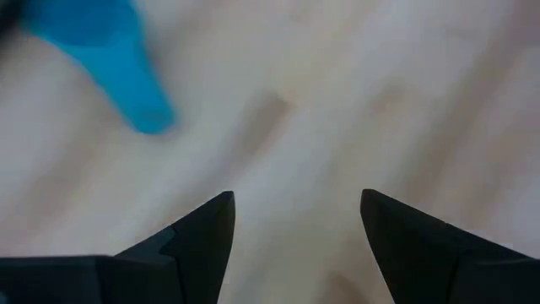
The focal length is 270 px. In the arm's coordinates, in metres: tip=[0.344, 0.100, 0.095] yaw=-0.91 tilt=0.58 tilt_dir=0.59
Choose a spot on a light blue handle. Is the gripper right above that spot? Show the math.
Light blue handle: pixel (126, 80)
Where the gripper would land: (280, 210)
Offset right in the image ≈ -0.109 m
Offset up in the image ≈ 0.088 m
Image right, in the arm's axes = (cos(yaw), sin(yaw)) = (cos(-0.91), sin(-0.91)) = (0.614, -0.790)
Image up, in the arm's axes = (-sin(yaw), cos(yaw)) = (0.790, 0.614)
Move = offset right × image right + offset up × image up = -0.109 × (0.614, -0.790) + 0.088 × (0.790, 0.614) = (0.003, 0.140) m
Target = tip + move = (0.344, 0.100) + (0.003, 0.140) = (0.347, 0.240) m
Distance to move = √(0.003² + 0.140²) = 0.140 m
Lined up (within 0.02 m)? 0.140 ≥ 0.02, so no
